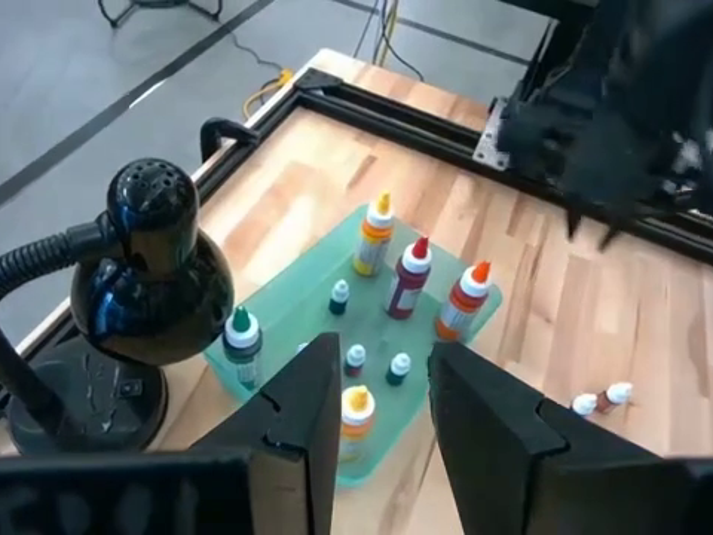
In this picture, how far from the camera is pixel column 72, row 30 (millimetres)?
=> 2220
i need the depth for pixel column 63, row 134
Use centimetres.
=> 180.9
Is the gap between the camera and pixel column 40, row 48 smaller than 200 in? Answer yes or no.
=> yes
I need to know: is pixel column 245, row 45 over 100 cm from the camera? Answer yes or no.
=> yes
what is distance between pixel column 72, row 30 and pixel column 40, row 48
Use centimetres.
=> 18.9
